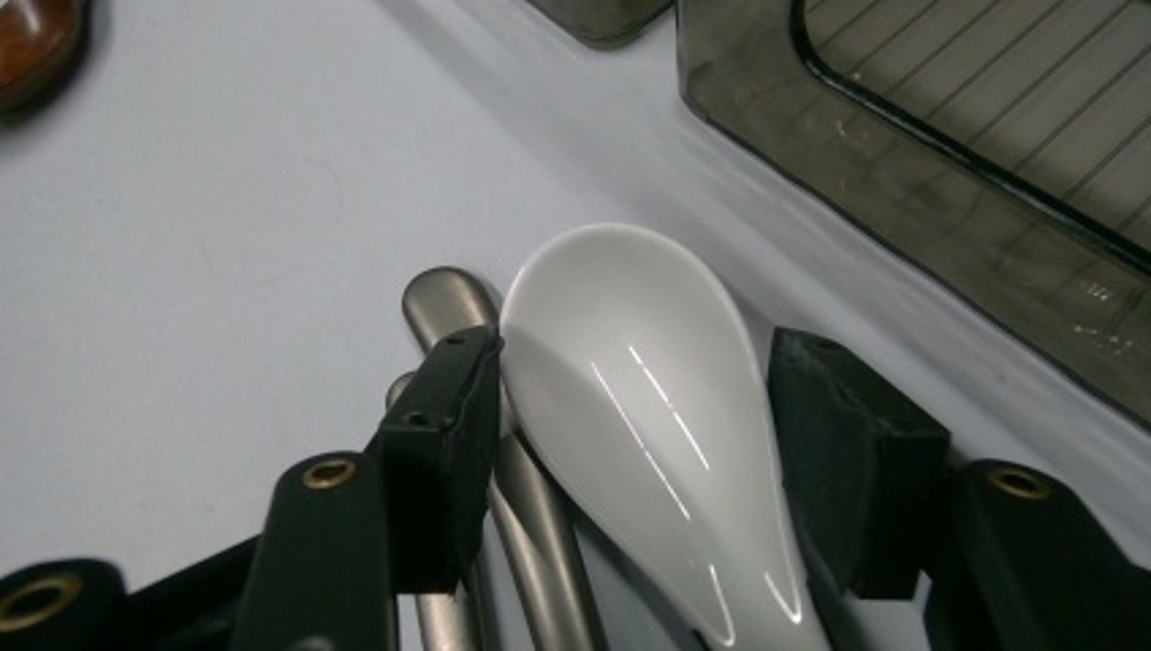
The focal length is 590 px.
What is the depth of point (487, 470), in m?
0.09
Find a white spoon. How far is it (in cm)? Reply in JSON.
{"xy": [652, 419], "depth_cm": 8.9}
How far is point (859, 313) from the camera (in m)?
0.11
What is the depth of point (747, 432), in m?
0.09
